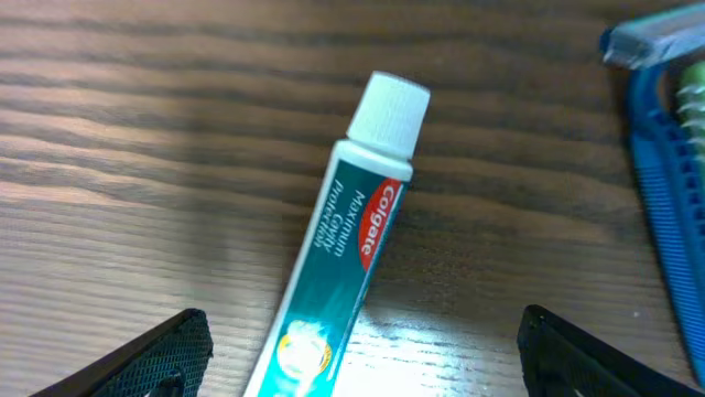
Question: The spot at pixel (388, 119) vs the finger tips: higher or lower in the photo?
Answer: higher

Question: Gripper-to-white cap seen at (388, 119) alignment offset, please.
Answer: right 9 mm and up 51 mm

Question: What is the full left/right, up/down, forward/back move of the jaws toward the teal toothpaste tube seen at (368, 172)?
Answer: right 4 mm, up 39 mm and forward 11 mm

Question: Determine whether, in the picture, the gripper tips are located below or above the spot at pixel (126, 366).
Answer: above

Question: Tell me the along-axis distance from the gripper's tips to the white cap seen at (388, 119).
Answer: 17 mm

